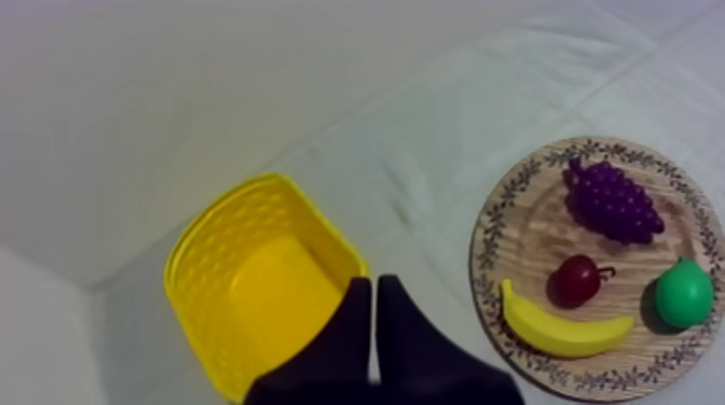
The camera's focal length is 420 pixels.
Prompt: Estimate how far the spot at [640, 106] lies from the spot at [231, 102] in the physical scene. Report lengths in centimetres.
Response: 57.5 cm

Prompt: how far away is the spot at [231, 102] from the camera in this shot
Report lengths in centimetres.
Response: 52.4 cm

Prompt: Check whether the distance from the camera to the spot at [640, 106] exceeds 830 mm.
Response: No

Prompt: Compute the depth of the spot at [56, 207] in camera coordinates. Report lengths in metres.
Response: 0.481 m

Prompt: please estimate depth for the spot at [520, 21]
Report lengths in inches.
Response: 24.8 in

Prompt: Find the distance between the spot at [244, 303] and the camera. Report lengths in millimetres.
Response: 514 mm

